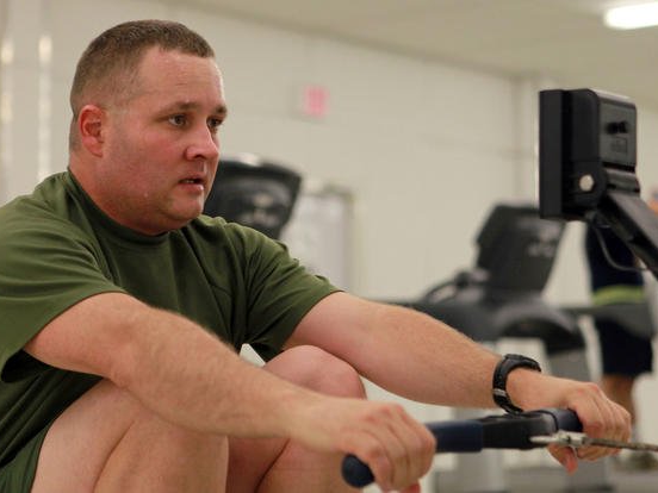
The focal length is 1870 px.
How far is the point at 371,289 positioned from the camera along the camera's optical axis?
11.1m

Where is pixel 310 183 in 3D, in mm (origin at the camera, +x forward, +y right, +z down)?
(10699, -106, -357)

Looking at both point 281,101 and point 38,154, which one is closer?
point 38,154

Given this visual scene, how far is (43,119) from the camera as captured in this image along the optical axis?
8.70 m

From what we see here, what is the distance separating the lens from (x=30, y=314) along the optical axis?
7.77 ft

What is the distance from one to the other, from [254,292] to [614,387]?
5722 millimetres

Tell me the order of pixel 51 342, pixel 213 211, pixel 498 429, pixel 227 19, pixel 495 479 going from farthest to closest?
pixel 227 19 → pixel 495 479 → pixel 213 211 → pixel 51 342 → pixel 498 429

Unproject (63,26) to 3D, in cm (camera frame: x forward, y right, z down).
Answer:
(896, -127, -105)

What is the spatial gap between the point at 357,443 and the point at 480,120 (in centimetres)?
1055

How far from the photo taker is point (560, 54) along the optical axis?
1166 cm

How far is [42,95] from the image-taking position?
28.5ft

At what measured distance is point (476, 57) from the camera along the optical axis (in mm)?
11810

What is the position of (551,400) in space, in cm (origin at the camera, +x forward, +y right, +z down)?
(255, 30, 21)

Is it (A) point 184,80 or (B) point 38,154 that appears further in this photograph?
(B) point 38,154

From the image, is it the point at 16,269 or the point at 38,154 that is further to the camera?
the point at 38,154

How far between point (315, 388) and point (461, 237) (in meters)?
9.37

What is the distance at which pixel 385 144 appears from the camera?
11.4 metres

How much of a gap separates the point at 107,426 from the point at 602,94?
794 mm

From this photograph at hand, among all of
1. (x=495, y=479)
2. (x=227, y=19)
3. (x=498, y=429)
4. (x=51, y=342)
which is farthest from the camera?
(x=227, y=19)

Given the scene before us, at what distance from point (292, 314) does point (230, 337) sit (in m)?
0.12

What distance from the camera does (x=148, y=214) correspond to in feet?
8.96

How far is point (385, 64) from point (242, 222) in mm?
5280

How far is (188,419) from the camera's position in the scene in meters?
2.21
